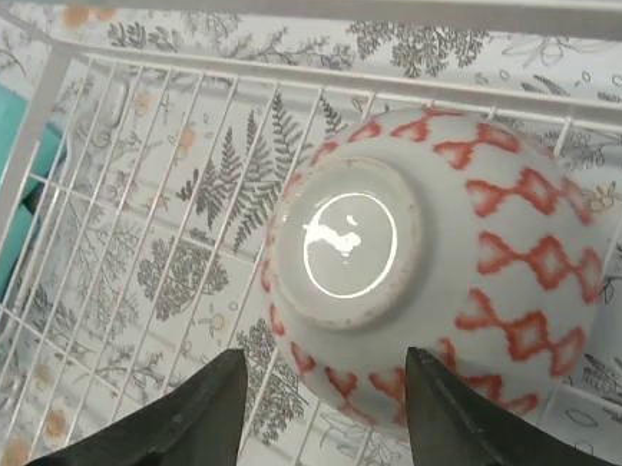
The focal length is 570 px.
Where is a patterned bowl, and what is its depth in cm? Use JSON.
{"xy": [430, 230], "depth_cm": 13.9}
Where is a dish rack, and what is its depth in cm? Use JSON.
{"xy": [115, 83], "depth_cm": 40.1}
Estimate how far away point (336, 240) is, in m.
0.152
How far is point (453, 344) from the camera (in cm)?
14.5
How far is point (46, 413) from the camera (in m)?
0.383
